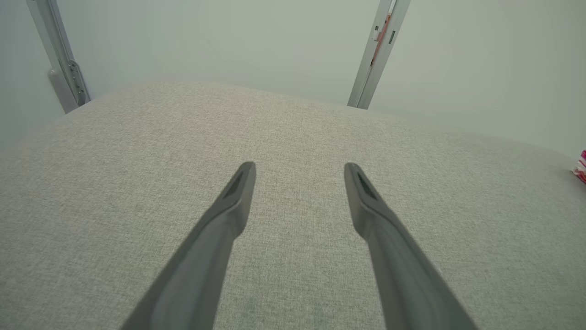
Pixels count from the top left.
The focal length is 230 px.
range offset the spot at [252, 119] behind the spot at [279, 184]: 98 mm
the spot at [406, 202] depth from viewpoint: 247 mm
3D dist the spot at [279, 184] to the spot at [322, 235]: 71 mm
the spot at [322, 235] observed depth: 202 mm
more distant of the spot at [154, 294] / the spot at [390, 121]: The spot at [390, 121]
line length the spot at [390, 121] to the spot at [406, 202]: 226 mm
